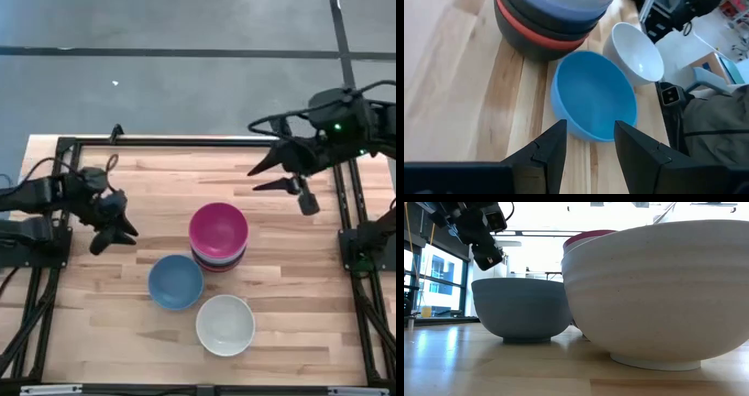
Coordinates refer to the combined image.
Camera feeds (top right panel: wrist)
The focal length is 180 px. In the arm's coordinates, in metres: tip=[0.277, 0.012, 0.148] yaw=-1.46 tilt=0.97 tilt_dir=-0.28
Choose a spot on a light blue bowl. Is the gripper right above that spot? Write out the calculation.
Light blue bowl: pixel (592, 102)
Where the gripper would land: (526, 165)
Offset right in the image: about 0.101 m
Offset up in the image: about 0.115 m
Image right, in the arm's axes = (cos(yaw), sin(yaw)) = (cos(-1.46), sin(-1.46)) = (0.111, -0.994)
Image up, in the arm's axes = (-sin(yaw), cos(yaw)) = (0.994, 0.111)
Move = offset right * image right + offset up * image up = 0.101 * (0.111, -0.994) + 0.115 * (0.994, 0.111) = (0.126, -0.088) m
Target = tip + move = (0.277, 0.012) + (0.126, -0.088) = (0.403, -0.076) m
Distance to move = sqrt(0.126^2 + (-0.088)^2) = 0.154 m
Lined up (within 0.02 m)? 0.154 >= 0.02, so no
